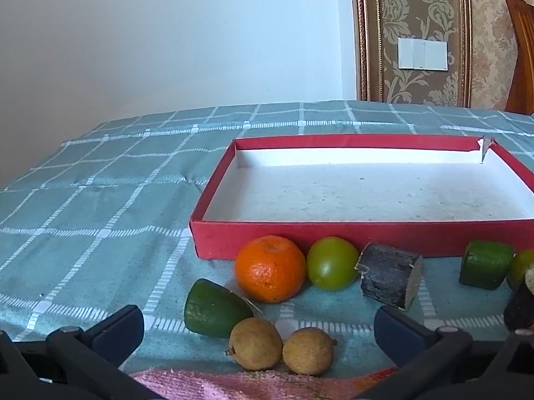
Question: What is the depth value of the red box?
A: 8.8 inches B: 5.6 inches
Answer: A

Question: If you measured straight from the checked tabletop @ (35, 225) to the green tomato @ (331, 262) with a ruler, what would you get?
A: 7.5 inches B: 12.6 inches
Answer: B

Question: Teleop here, how wide is the green tomato so I can set the jaws?
A: 1.2 inches B: 2.6 inches C: 0.6 inches
Answer: A

Question: Which of the green tomato or the checked tabletop is the shorter distance from the camera?
A: the green tomato B: the checked tabletop
Answer: A

